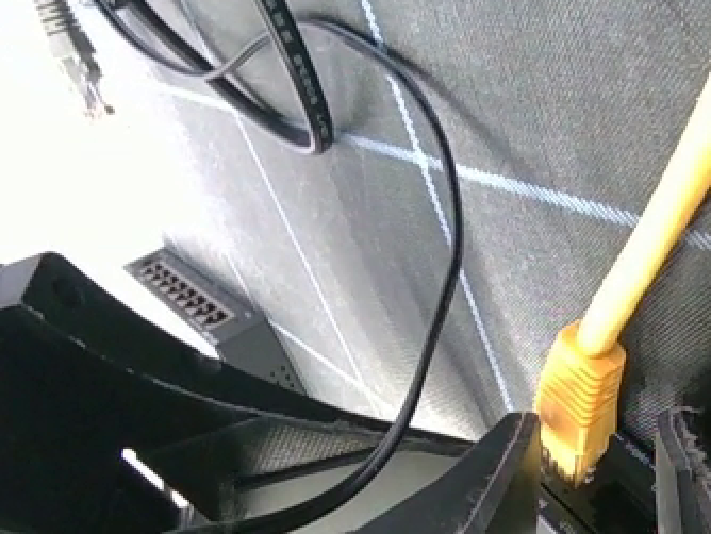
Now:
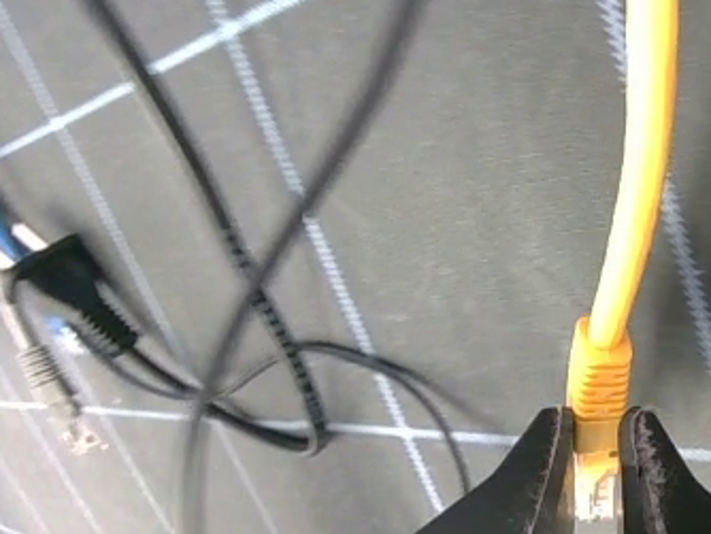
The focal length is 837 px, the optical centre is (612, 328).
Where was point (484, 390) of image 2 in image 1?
[516, 116]
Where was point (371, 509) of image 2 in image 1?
[388, 245]
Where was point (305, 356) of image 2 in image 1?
[308, 36]
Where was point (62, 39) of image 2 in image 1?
out of view
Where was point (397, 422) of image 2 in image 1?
[412, 144]
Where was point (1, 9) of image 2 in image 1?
out of view
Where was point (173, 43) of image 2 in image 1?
out of view
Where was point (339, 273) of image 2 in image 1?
out of view
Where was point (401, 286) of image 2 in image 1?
out of view
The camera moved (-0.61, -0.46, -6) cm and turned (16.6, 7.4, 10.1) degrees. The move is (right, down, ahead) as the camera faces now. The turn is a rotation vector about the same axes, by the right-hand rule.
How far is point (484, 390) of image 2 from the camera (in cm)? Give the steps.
Match in image 1: (516, 116)
Lens distortion: small
Without the rotation = (516, 116) rotated by (-16.6, -7.4, -10.1) degrees = (394, 389)
Shift in x = 394 - 484 = -90 px
Pixels from centre = 394 - 612 = -218 px
Depth = (focal length * move right - pixels from centre * move ahead) / shift = (837 * (-0.61) - (-218) * (-6)) / (-90) = (-510.57 - 1308) / (-90) = -1818.57 / (-90) = 20.2 cm
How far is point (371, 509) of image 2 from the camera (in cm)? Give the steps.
Match in image 1: (388, 245)
Lens distortion: small
Without the rotation = (388, 245) rotated by (-16.6, -7.4, -10.1) degrees = (271, 545)
Shift in x = 271 - 371 = -100 px
Pixels from centre = 271 - 612 = -341 px
Depth = (focal length * move right - pixels from centre * move ahead) / shift = (837 * (-0.61) - (-341) * (-6)) / (-100) = (-510.57 - 2046) / (-100) = -2556.57 / (-100) = 25.6 cm
